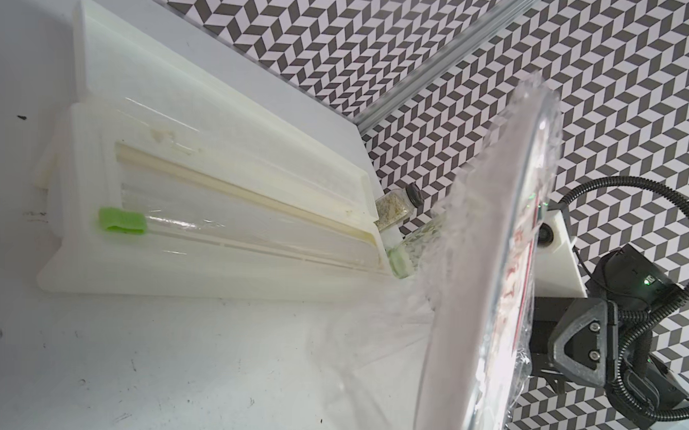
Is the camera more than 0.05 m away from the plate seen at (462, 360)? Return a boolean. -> True
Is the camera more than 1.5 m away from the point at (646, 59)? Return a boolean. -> False
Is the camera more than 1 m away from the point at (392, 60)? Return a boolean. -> False
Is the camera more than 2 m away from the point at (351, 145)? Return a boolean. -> False
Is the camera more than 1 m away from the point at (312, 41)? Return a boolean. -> False
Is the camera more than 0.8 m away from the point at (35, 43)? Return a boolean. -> False
